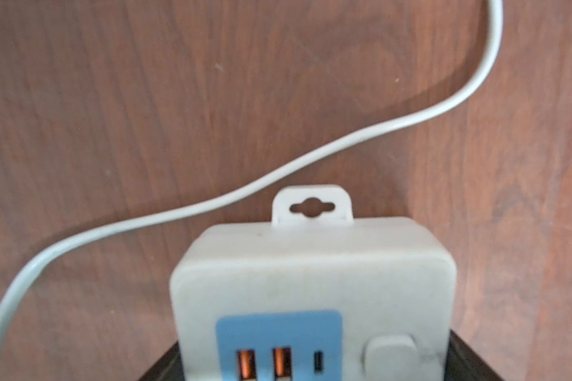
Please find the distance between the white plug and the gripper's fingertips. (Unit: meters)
Around 0.037 metres
